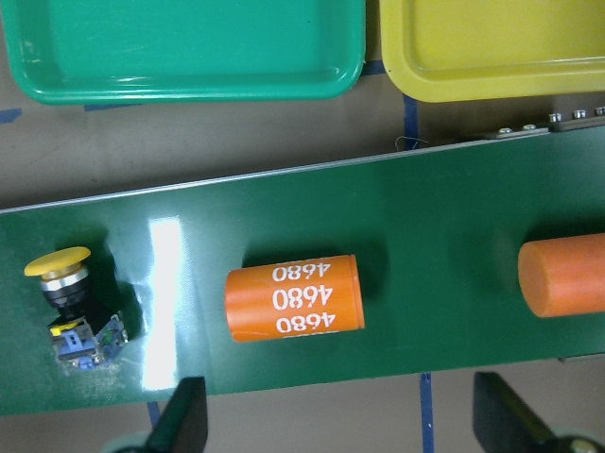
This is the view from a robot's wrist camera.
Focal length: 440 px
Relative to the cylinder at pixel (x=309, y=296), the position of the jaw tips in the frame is lower.
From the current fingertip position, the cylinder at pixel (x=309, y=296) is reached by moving 0.9 centimetres left, 1.0 centimetres up and 9.4 centimetres forward.
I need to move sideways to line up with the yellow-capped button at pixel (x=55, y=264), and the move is 16.4 centimetres left.
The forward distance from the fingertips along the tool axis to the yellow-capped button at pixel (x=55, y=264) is 11.0 centimetres.
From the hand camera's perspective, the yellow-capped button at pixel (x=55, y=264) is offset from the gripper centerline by 2.6 centimetres up.
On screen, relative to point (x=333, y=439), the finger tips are higher.
